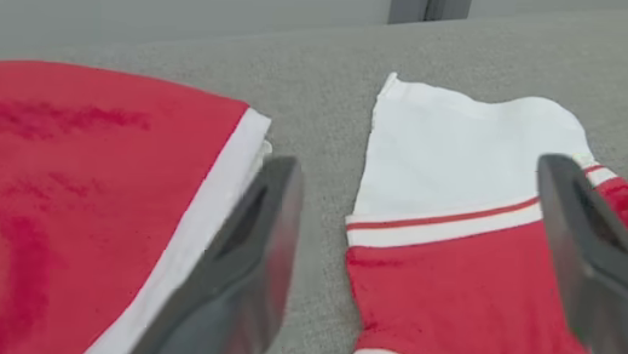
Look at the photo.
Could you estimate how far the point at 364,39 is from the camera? 41.8 centimetres
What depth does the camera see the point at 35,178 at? 30.9 centimetres
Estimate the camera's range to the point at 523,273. 28.2 centimetres
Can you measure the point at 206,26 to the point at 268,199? 69.0 centimetres
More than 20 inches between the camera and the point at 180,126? no
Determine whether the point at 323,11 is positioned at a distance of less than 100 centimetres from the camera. yes
